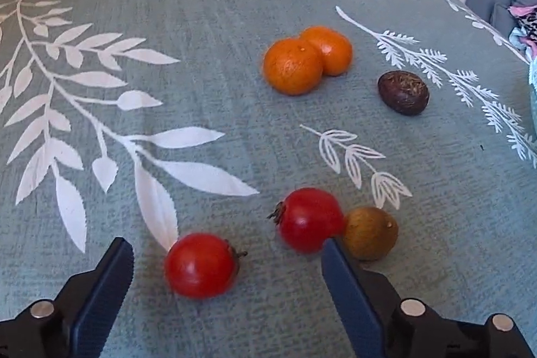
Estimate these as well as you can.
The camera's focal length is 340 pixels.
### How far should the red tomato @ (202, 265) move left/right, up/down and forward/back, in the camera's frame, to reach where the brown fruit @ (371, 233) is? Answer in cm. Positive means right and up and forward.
(7, 1, 2)

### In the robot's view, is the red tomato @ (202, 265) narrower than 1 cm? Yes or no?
No

